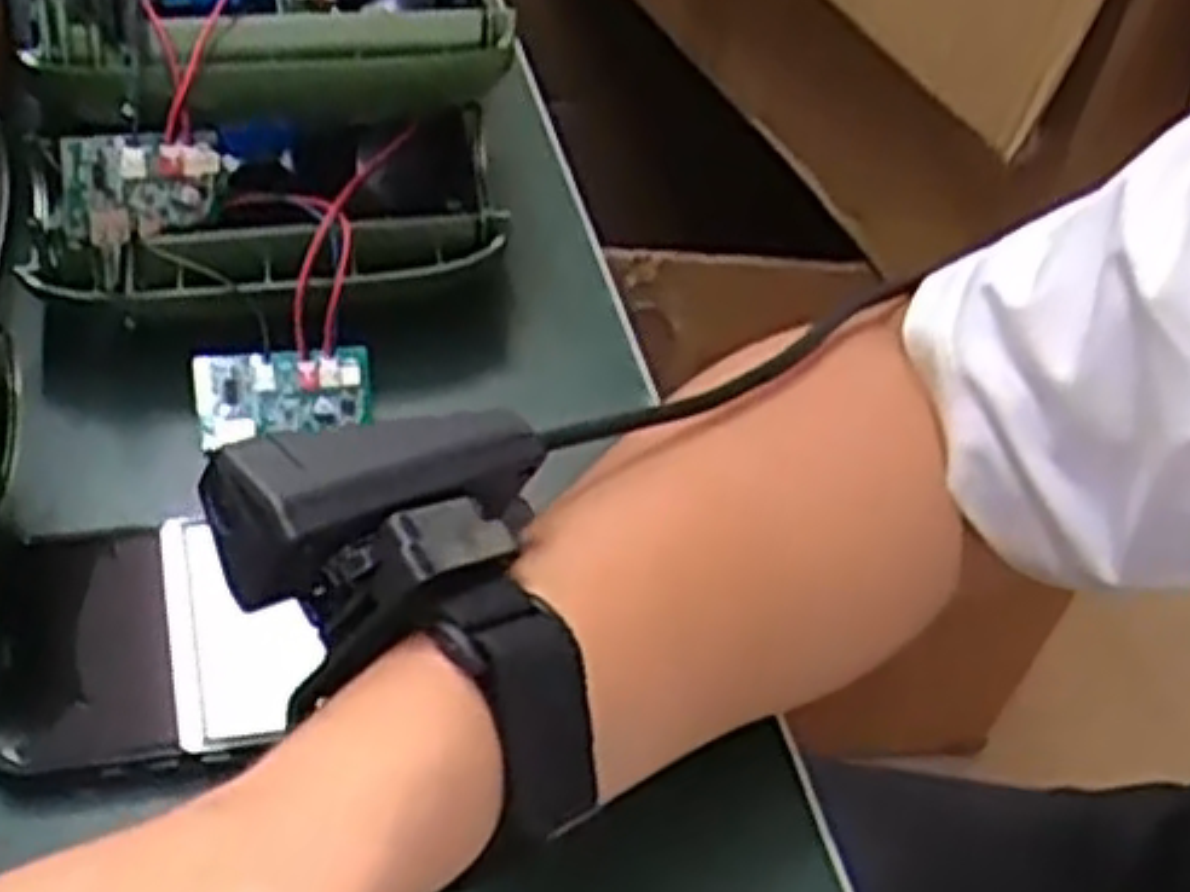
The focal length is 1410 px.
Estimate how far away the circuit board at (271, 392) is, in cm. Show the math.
Edge pixels: (193, 403), (372, 390)
Real size ≈ 5.7 cm
Apparent size = √((372 − 193)² + (403 − 390)²) = 179 px
Depth = focal length × real size ÷ apparent size = 1410 × 5.7 ÷ 179 = 44.9 cm
